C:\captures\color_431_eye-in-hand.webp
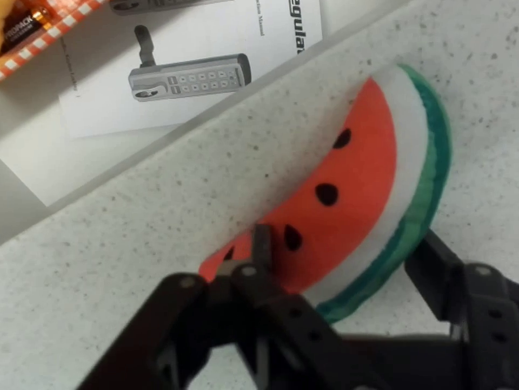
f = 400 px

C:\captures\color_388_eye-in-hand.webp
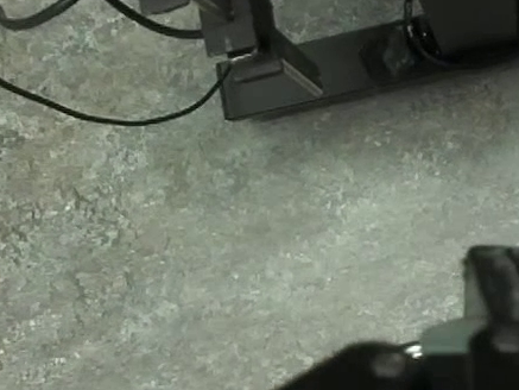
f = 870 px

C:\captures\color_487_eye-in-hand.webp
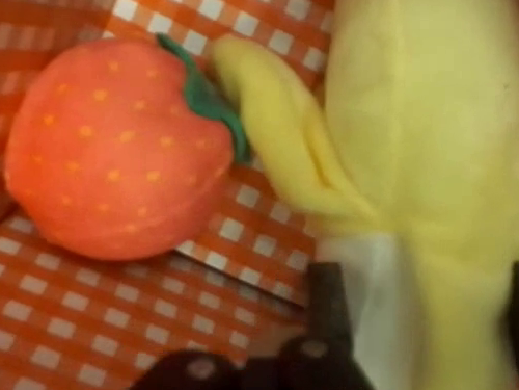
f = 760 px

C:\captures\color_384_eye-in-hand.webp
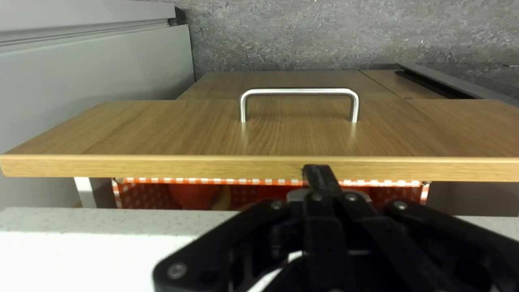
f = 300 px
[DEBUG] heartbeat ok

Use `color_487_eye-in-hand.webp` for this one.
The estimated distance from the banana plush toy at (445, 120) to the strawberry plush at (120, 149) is 7.2 cm.
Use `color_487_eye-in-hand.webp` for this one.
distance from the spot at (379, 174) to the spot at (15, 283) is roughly 8.9 cm
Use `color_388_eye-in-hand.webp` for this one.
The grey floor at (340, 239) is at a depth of 104.8 cm.
